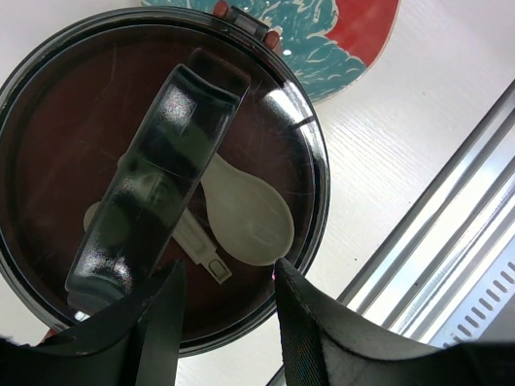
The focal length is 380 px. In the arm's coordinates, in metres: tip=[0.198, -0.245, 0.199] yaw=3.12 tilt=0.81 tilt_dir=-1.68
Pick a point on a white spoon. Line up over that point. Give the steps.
White spoon: pixel (251, 219)
Where the gripper would land: (223, 260)
Offset right in the image ≈ 0.012 m
Offset up in the image ≈ 0.018 m
Image right, in the arm's axes = (cos(yaw), sin(yaw)) = (cos(3.12), sin(3.12)) = (-1.000, 0.022)
Image up, in the arm's axes = (-sin(yaw), cos(yaw)) = (-0.022, -1.000)
Move = offset right × image right + offset up × image up = 0.012 × (-1.000, 0.022) + 0.018 × (-0.022, -1.000) = (-0.012, -0.018) m
Target = tip + move = (0.198, -0.245) + (-0.012, -0.018) = (0.186, -0.263) m
Distance to move = √((-0.012)² + (-0.018)²) = 0.022 m
Lined up before moving (within 0.02 m)? 0.022 ≥ 0.02, so no
